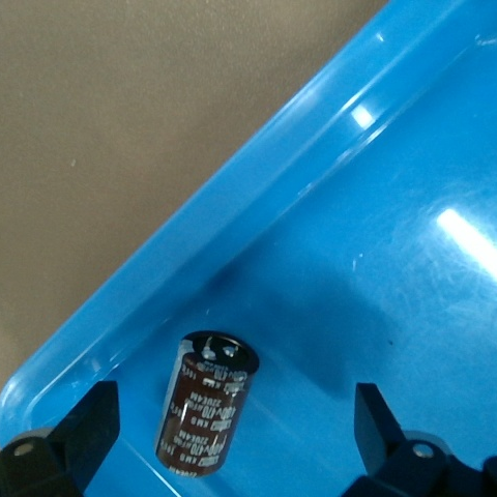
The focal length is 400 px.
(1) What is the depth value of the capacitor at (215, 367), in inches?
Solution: 5.4 in
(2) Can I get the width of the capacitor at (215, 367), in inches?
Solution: 1.0 in
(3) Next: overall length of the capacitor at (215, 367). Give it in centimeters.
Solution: 5.3 cm
